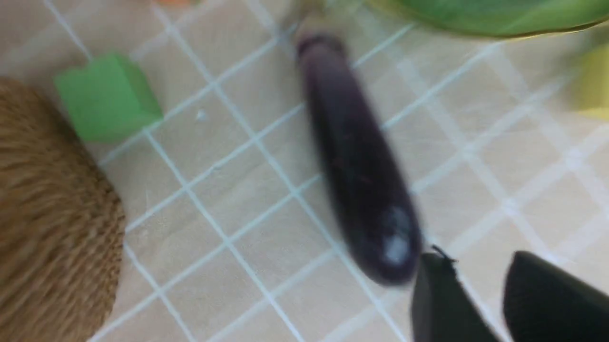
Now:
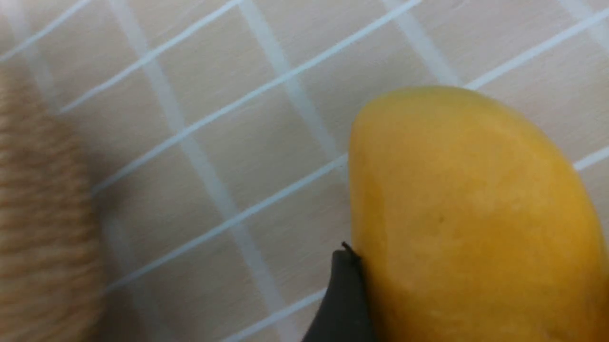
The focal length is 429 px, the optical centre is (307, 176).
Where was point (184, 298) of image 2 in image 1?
out of view
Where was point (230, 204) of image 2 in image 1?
out of view
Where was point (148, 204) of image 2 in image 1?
out of view
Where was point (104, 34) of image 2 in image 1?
out of view
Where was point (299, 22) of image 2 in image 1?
out of view
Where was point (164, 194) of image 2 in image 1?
out of view
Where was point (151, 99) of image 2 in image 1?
out of view
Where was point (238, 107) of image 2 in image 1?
out of view
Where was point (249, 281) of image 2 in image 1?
out of view
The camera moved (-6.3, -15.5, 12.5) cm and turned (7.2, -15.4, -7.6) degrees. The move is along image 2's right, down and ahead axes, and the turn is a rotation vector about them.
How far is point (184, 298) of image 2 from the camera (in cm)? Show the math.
In image 1: out of view, so can't triangulate
Estimated depth ≈ 18.0 cm
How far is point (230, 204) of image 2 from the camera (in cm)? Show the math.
In image 1: out of view, so can't triangulate
Estimated depth ≈ 17.9 cm
